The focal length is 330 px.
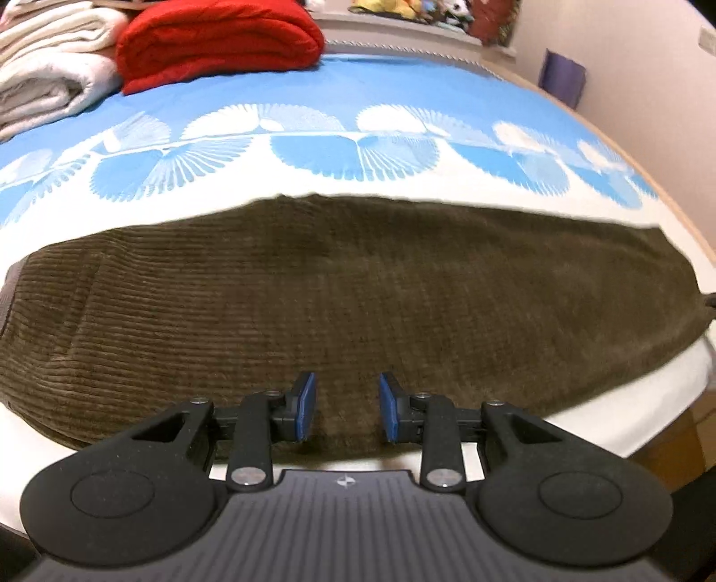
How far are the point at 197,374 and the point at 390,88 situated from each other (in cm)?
76.3

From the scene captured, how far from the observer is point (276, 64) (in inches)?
27.87

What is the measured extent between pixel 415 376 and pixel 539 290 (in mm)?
164

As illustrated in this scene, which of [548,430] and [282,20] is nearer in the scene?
[548,430]

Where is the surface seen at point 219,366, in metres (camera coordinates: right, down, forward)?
(-0.087, 0.046, 0.209)

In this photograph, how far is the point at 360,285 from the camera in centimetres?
26.7

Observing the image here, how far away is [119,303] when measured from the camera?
21.7 centimetres

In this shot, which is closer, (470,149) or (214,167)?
(214,167)

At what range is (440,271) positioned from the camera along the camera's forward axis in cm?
28.6

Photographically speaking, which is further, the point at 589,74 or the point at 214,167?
the point at 589,74

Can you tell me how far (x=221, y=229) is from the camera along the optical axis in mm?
276

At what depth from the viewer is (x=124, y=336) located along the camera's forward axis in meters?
0.203

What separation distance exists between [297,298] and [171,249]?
12.4cm

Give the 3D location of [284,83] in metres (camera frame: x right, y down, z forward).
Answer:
(-0.151, -0.491, 0.646)

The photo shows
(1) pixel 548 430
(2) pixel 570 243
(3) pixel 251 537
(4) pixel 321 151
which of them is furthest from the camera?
(4) pixel 321 151

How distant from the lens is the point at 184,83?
642 millimetres

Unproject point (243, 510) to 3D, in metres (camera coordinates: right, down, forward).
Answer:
(-0.019, 0.039, 0.049)

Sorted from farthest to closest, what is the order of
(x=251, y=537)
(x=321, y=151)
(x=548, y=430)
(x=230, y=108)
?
(x=230, y=108), (x=321, y=151), (x=548, y=430), (x=251, y=537)

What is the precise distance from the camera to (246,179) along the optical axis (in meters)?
0.381

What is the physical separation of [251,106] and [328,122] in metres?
0.166

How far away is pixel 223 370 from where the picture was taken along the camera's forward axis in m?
0.207

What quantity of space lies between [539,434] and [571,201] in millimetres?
536

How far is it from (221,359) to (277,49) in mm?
823
